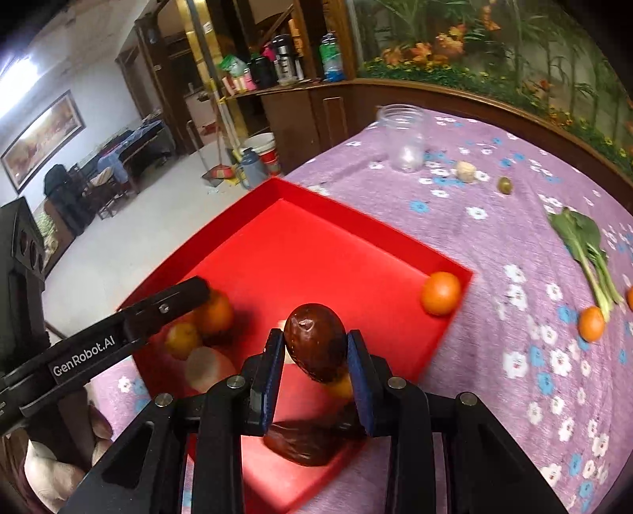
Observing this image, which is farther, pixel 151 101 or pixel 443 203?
pixel 151 101

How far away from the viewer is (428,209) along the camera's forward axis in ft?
0.83

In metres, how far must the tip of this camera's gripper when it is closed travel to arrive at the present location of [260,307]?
0.09

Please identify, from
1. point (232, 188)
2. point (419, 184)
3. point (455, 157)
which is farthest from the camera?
point (232, 188)

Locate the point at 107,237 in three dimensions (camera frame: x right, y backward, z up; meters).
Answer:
(-2.378, -2.046, 0.411)

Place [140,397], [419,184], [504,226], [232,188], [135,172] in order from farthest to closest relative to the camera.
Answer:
1. [135,172]
2. [232,188]
3. [419,184]
4. [504,226]
5. [140,397]

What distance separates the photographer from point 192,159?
2.67 metres

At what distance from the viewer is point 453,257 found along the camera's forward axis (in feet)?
0.68

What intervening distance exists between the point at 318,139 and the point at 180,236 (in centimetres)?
119.9

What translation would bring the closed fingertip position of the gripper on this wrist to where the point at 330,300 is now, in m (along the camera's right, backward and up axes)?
(0.013, -0.069, 0.014)

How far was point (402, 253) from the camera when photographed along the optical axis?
0.662 ft

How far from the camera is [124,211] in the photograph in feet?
7.60

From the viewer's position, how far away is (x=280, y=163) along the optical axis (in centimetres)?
171.5

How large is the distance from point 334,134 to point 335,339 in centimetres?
148.5

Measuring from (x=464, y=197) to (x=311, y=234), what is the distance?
20.3 cm

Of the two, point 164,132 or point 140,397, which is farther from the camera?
point 164,132

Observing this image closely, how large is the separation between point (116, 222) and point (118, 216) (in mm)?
144

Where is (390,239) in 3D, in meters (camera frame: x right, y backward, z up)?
(0.067, -0.201, 0.029)

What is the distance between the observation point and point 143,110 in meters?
2.88

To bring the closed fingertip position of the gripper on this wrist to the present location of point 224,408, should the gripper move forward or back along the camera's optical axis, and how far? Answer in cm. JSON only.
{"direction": "back", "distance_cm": 6.7}

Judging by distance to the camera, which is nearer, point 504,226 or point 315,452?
point 315,452

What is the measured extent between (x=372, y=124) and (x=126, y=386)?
23.91 inches

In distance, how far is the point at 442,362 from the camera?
15.3cm

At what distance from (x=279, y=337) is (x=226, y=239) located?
0.18 m

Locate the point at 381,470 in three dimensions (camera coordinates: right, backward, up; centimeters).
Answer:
(4.5, -11.5, -13.0)

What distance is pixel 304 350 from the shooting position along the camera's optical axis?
105 mm

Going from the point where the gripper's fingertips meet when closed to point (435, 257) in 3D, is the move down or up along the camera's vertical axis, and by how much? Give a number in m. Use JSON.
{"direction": "up", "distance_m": 0.048}
